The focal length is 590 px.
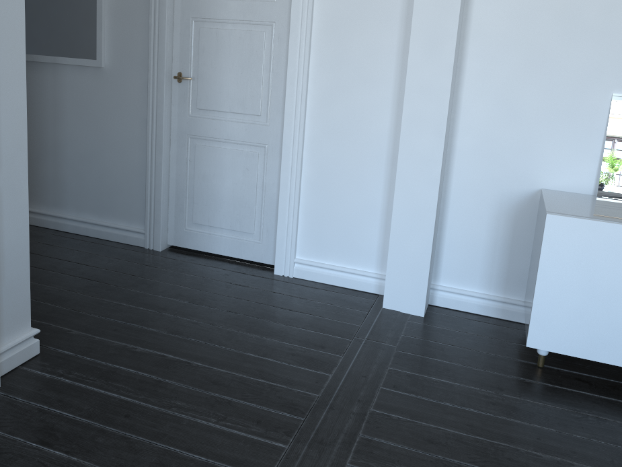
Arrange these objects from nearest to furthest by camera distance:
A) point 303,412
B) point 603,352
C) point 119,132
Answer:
1. point 303,412
2. point 603,352
3. point 119,132

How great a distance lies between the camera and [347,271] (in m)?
3.48

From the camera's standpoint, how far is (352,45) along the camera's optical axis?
3152 mm

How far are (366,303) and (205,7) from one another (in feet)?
6.47

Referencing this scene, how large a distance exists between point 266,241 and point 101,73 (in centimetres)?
152

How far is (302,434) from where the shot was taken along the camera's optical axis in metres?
2.19

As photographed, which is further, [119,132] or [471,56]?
[119,132]

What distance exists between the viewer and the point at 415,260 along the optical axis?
3153 mm

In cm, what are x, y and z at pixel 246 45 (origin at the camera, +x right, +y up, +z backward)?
(-38, 111, -340)

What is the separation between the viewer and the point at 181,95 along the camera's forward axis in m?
3.62

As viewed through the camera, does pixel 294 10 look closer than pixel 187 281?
Yes

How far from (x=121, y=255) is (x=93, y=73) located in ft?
3.91

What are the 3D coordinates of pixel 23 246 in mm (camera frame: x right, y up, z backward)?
(-1153, -52, -2375)

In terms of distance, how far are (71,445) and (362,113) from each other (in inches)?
83.1

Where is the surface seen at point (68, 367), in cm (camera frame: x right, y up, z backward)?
(-99, -55, -248)

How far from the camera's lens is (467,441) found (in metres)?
2.24

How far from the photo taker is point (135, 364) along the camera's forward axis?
2543 millimetres

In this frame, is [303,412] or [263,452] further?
[303,412]

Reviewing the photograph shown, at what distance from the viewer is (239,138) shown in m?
3.57

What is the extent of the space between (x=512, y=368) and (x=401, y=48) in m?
1.67

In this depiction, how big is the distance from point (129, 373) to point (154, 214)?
1.53 meters

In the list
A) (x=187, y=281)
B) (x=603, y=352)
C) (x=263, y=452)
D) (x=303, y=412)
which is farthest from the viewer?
(x=187, y=281)

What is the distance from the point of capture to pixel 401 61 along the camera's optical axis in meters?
3.10
